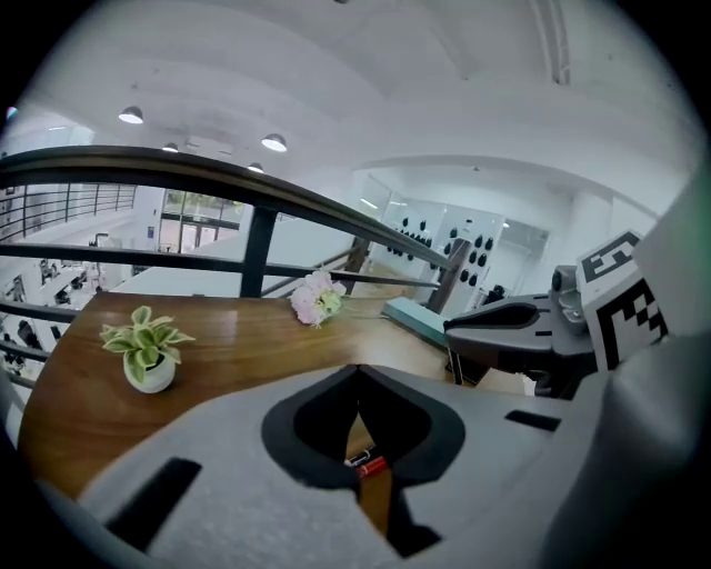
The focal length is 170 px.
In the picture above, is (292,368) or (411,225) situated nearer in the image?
(292,368)

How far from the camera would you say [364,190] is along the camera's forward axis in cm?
347.4

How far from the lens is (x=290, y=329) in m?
0.315

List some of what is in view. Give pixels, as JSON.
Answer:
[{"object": "red marker", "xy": [367, 466]}]

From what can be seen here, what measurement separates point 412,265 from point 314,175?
3.108 metres

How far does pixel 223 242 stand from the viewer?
4.688 feet

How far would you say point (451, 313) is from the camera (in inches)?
123.45

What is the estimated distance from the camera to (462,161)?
142.8cm

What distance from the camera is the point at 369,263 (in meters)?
4.207

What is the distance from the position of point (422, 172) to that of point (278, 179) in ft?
14.689

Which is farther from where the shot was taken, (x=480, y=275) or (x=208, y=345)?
(x=480, y=275)

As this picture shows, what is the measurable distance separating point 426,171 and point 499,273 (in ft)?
9.578

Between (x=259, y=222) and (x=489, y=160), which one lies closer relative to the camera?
(x=259, y=222)

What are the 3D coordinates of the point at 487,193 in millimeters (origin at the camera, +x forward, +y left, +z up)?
(2640, -2675, 1791)

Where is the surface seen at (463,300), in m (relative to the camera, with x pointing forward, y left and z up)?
(2.983, -2.164, -0.365)

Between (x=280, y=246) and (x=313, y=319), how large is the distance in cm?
178.7

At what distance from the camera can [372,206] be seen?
12.486 feet

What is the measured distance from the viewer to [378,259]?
4.208 m
